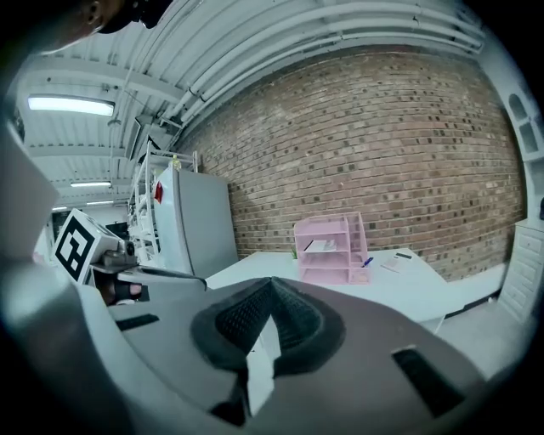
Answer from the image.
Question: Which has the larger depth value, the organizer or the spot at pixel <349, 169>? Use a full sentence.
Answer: Between the organizer and the spot at pixel <349, 169>, the object deeper in the scene is the spot at pixel <349, 169>.

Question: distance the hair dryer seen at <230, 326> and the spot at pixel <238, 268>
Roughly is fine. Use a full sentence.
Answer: I don't see the hair dryer anywhere in the frame.

